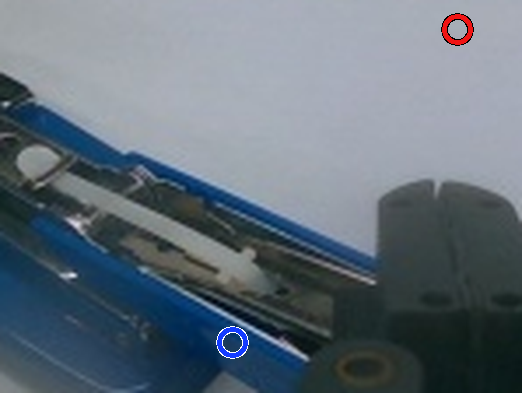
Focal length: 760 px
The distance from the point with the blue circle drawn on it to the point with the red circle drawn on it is 6 inches.
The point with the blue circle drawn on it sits 5 inches from the camera.
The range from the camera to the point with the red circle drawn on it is 10 inches.
